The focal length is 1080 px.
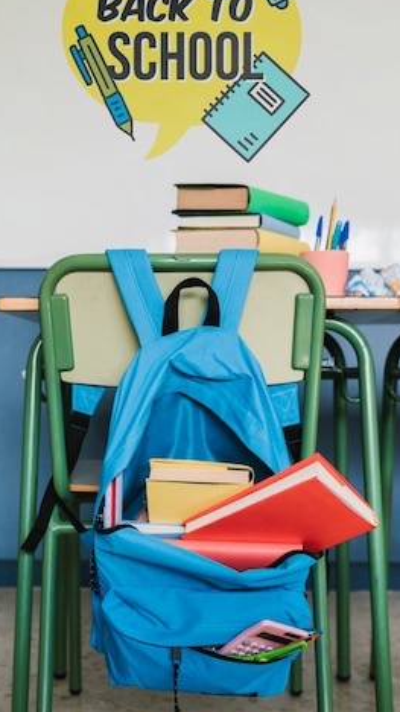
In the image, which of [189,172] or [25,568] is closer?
[25,568]

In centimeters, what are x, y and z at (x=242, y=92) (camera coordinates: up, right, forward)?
(70, 11, 287)

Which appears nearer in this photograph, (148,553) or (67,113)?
(148,553)

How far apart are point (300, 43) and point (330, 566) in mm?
1420

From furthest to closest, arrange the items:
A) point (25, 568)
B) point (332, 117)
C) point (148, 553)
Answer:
point (332, 117)
point (25, 568)
point (148, 553)

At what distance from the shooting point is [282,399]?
1.67m

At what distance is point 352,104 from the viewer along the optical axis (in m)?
2.88

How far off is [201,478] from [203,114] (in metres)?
1.56

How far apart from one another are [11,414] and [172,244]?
0.66 meters

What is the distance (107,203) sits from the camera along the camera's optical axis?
2.90 m

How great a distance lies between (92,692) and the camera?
2.18 metres

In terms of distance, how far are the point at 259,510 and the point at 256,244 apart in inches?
23.8

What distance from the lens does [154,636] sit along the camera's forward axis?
4.90ft

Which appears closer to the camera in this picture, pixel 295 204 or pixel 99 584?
pixel 99 584

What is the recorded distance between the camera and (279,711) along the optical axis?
2.10 meters

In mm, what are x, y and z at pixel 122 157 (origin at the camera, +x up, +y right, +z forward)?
(535, -209, 2901)

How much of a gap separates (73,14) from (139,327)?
62.4 inches

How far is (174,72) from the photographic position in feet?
9.45

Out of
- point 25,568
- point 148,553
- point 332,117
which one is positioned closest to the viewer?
point 148,553

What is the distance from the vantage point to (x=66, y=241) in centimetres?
291

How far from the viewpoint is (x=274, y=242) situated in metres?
1.95

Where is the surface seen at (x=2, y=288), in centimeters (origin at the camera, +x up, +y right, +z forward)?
(19, -54, 296)

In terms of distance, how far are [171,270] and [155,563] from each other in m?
0.43
